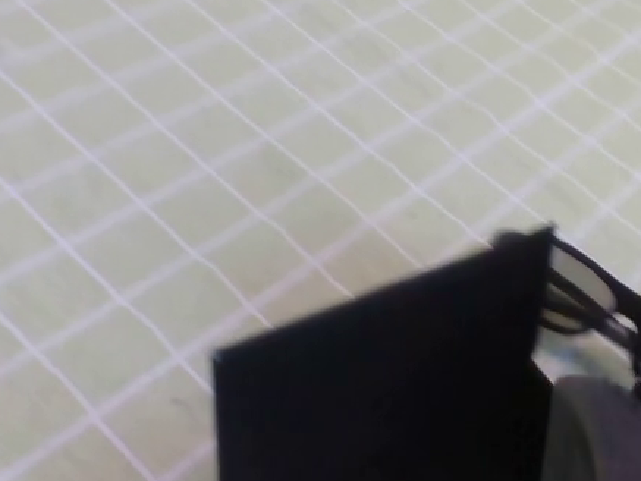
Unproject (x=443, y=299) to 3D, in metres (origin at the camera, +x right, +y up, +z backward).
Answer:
(0.048, -0.023, -0.344)

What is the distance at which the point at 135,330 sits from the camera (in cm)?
39.6

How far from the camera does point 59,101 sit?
48.4cm

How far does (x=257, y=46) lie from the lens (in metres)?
0.563

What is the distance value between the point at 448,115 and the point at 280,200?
0.481 ft

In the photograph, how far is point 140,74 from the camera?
51.7 cm

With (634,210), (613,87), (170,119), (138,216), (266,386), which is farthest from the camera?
(613,87)

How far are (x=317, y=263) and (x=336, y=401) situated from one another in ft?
0.428

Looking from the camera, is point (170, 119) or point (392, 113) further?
point (392, 113)

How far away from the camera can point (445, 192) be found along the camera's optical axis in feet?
1.688

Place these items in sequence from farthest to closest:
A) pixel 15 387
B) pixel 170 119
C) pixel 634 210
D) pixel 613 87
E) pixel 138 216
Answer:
pixel 613 87 > pixel 634 210 > pixel 170 119 > pixel 138 216 > pixel 15 387

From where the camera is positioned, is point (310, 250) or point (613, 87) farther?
point (613, 87)

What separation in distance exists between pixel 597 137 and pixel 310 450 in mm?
349

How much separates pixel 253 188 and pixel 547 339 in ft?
0.570

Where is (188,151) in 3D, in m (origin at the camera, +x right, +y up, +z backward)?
(-0.072, 0.049, -0.483)

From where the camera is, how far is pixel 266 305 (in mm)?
425

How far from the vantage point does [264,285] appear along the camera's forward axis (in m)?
0.433

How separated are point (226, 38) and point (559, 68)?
23.9 cm

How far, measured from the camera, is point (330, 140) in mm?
520

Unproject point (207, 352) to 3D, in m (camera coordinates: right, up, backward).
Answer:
(-0.051, -0.051, -0.398)

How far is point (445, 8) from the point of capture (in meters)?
0.651

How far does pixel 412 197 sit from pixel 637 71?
0.254 m

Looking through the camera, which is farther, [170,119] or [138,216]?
[170,119]
